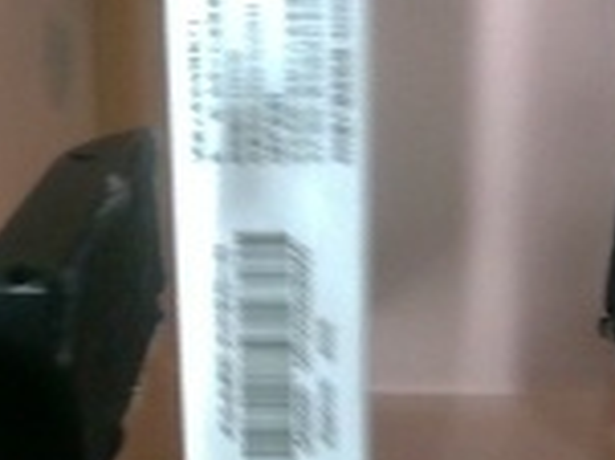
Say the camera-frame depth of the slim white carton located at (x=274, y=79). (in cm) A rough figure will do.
It's 11 cm away.
